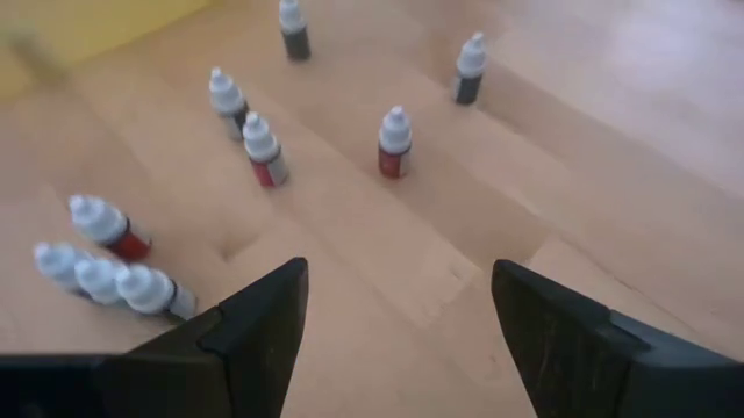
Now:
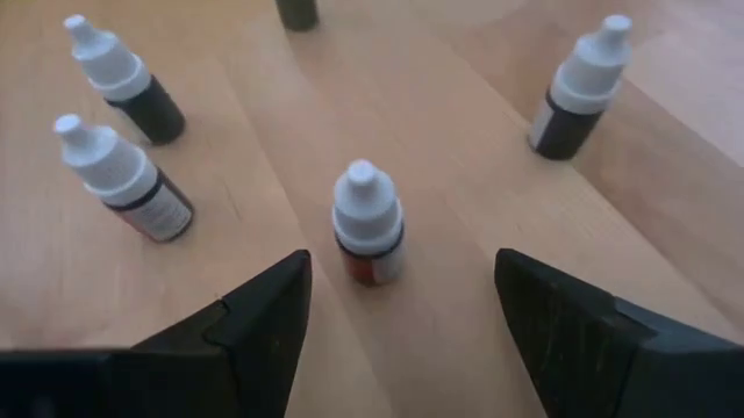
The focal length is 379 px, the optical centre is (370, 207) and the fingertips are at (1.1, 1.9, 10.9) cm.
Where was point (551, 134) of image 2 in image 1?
[462, 91]
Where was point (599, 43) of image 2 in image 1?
[472, 45]
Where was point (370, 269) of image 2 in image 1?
[395, 163]
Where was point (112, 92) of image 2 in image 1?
[230, 108]
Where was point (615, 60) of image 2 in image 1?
[480, 50]
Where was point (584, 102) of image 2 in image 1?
[473, 72]
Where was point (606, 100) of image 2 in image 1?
[482, 68]
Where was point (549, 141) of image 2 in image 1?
[461, 95]
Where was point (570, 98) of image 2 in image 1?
[467, 71]
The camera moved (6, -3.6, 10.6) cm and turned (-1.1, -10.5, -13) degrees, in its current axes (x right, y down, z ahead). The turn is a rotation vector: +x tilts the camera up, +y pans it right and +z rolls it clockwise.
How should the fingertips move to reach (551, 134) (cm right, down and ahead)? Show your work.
In image 1: (462, 91)
Lens distortion: small
Corrected for the turn = (462, 91) rotated by (1.1, 10.5, 13) degrees = (567, 108)
Parallax in y = 108 - 134 = -26 px
Pixels from centre = 108 - 207 = -99 px
Depth = (focal length × move down - pixels from centre × move ahead) / parallax = (379 × (-3.6) - (-99) × 10.6) / (-26) = (-1364.4 - (-1049.4)) / (-26) = -315 / (-26) = 12.1 cm
Right of the camera = (x - centre x) × depth / focal length = (551 - 370) × 12.1 / 379 = 5.8 cm
Down from the camera = (y - centre y) × depth / focal length = (134 - 207) × 12.1 / 379 = -2.3 cm
From the fingertips = (right, down, depth) - fingertips = (5.8, -2.3, 12.1) - (1.1, 1.9, 10.9) = (4.7, -4.2, 1.2) cm
Would the fingertips close on that exact spot? no
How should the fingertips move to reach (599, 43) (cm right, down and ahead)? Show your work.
In image 1: (472, 45)
Lens distortion: small
Corrected for the turn = (472, 45) rotated by (1.1, 10.5, 13) degrees = (591, 61)
Parallax in y = 61 - 43 = 18 px
Pixels from centre = 61 - 207 = -146 px
Depth = (focal length × move down - pixels from centre × move ahead) / parallax = (379 × (-3.6) - (-146) × 10.6) / 18 = (-1364.4 - (-1547.6)) / 18 = 183.2 / 18 = 10.2 cm
Right of the camera = (x - centre x) × depth / focal length = (599 - 370) × 10.2 / 379 = 6.2 cm
Down from the camera = (y - centre y) × depth / focal length = (43 - 207) × 10.2 / 379 = -4.4 cm
From the fingertips = (right, down, depth) - fingertips = (6.2, -4.4, 10.2) - (1.1, 1.9, 10.9) = (5.1, -6.3, -0.7) cm
Would the fingertips close on that exact spot? no
